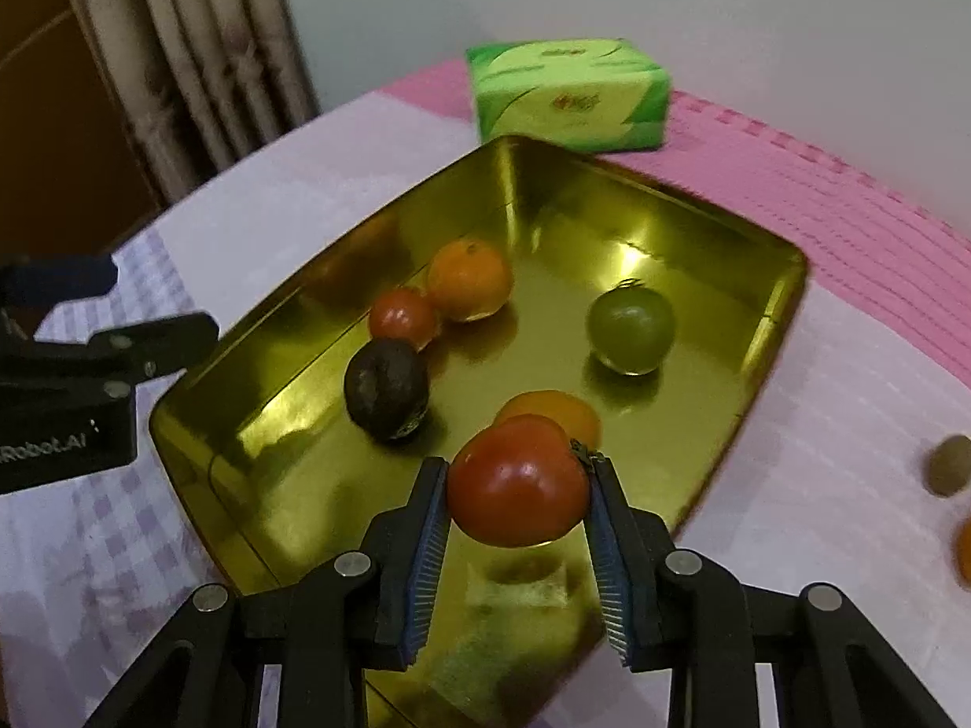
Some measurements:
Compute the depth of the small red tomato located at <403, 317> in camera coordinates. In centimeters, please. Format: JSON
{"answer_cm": 20.2}
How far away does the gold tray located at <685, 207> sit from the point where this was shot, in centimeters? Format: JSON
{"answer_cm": 20.9}
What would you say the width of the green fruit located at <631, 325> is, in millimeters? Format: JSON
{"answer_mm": 36}
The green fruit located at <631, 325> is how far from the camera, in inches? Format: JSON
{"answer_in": 7.3}
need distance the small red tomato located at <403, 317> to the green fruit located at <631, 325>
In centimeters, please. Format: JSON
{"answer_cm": 9.4}
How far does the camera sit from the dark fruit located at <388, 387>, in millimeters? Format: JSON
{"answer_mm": 177}
